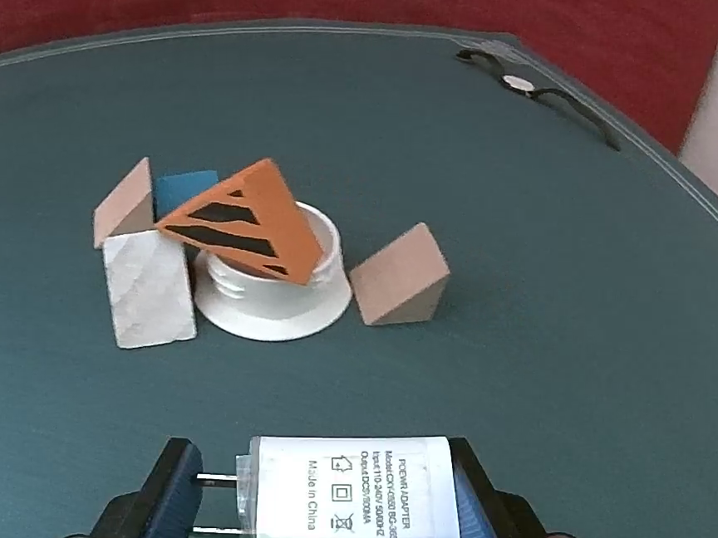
1. If a depth map placed the white power adapter at the distance where the white round cup really is, would the mapped distance for the white power adapter be too low or too high?
too high
2. If you slide a sheet of paper up over the printed photo from its bottom edge, which of the white round cup or the white power adapter gets hidden first?
the white power adapter
3. Looking from the camera, on which side of the brown wooden block at (x=400, y=283) would you find the white round cup, left or right?
left
4. Suppose the white round cup and the brown wooden block at (x=400, y=283) switched positions. On which side of the white round cup would the brown wooden block at (x=400, y=283) then be, left or right?
left
